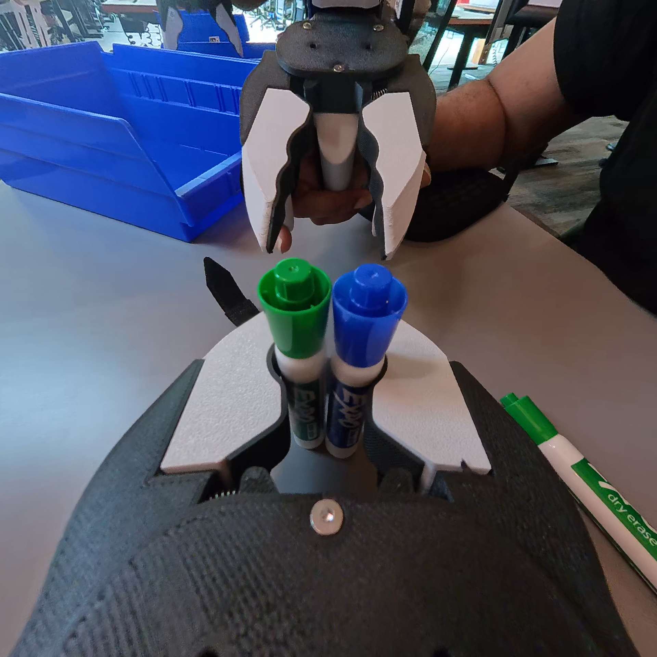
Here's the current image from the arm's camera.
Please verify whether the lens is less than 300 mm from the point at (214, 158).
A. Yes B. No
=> B. No
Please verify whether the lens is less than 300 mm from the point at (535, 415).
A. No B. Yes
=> B. Yes
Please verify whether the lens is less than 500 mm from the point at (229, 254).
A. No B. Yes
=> B. Yes
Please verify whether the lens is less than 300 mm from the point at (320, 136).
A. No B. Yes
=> B. Yes
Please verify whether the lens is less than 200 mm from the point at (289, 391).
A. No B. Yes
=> B. Yes
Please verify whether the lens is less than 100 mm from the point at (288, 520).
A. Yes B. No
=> A. Yes
